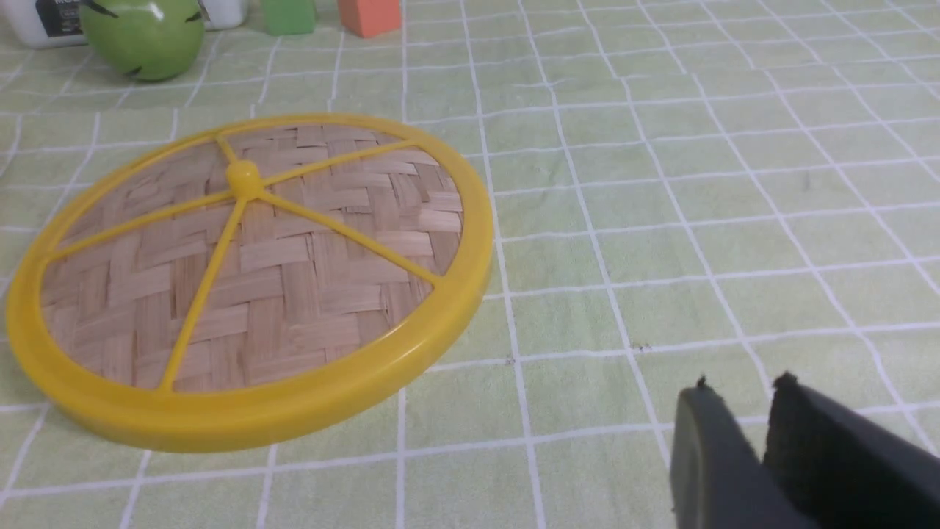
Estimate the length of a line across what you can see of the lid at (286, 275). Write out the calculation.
True size: about 21.1 cm
Edges: (12, 346), (492, 222)
Size in the image = sqrt((492 - 12)^2 + (346 - 222)^2) = 496 px
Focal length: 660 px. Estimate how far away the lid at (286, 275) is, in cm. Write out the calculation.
Distance = focal length * true size / size in the image = 660 * 21.1 / 496 = 28.1 cm
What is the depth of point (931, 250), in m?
0.317
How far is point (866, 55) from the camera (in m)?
0.458
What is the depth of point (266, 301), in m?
0.271
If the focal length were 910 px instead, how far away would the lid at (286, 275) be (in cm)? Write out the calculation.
Distance = focal length * true size / size in the image = 910 * 21.1 / 496 = 38.7 cm
